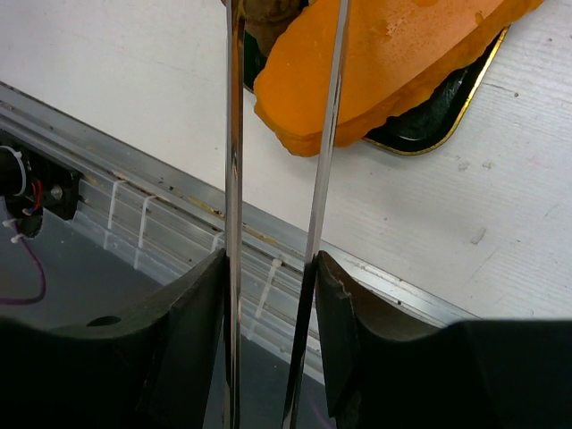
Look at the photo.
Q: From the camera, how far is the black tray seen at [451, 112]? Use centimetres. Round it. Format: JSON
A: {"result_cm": 24}
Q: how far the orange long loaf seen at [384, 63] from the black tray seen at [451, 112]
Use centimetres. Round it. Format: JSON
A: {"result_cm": 7}
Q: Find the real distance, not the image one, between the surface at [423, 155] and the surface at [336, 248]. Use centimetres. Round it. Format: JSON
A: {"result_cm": 11}
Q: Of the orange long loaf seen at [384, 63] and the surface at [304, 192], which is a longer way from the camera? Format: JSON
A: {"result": "surface at [304, 192]"}
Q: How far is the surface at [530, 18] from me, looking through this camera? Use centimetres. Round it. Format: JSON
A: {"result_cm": 22}
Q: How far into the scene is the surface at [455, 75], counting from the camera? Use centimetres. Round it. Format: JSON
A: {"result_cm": 24}
